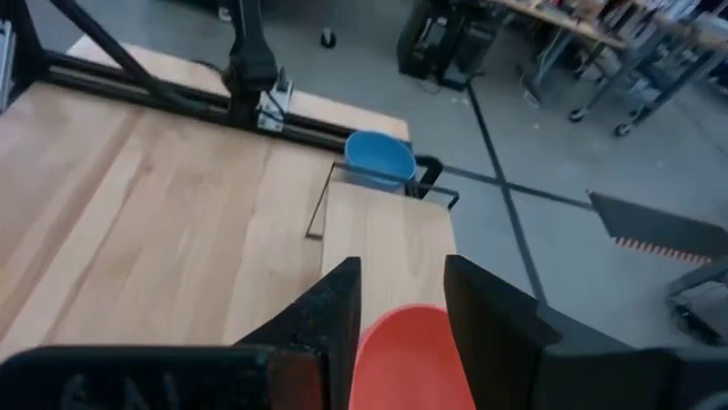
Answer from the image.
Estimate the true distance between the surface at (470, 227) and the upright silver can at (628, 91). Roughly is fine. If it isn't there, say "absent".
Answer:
absent
distance from camera to the surface at (675, 128)? Roughly is fine.
Answer:
4.1 m
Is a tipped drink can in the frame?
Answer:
no
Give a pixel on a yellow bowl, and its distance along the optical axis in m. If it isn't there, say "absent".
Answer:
absent
Point to a red bowl, then give the depth in m. If it isn't there, say "absent".
Answer:
(405, 353), 0.3 m
